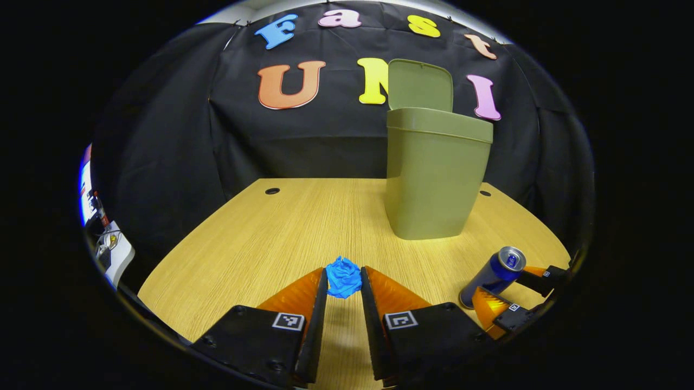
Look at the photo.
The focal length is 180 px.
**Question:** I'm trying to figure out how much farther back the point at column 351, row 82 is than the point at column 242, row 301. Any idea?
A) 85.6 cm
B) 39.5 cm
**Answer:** B

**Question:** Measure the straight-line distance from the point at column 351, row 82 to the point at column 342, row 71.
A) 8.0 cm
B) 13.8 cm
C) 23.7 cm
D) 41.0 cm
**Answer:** A

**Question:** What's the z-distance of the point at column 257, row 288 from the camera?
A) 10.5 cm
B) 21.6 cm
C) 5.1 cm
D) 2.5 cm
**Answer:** B

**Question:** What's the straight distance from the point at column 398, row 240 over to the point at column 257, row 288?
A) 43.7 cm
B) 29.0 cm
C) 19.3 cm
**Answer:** B

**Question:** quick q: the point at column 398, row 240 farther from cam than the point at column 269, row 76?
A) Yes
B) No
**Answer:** B

